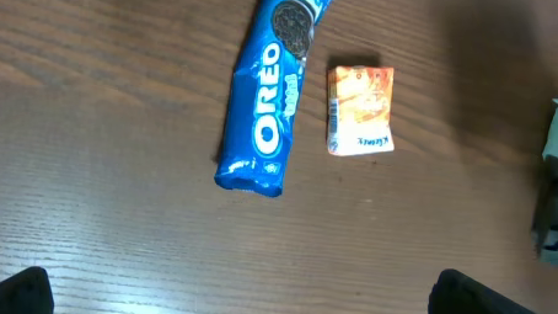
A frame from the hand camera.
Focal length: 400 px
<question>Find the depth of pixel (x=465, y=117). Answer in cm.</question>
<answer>42.0 cm</answer>
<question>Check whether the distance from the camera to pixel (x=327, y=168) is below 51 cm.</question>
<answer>yes</answer>
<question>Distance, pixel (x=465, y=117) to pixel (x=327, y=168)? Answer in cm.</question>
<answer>16.1 cm</answer>
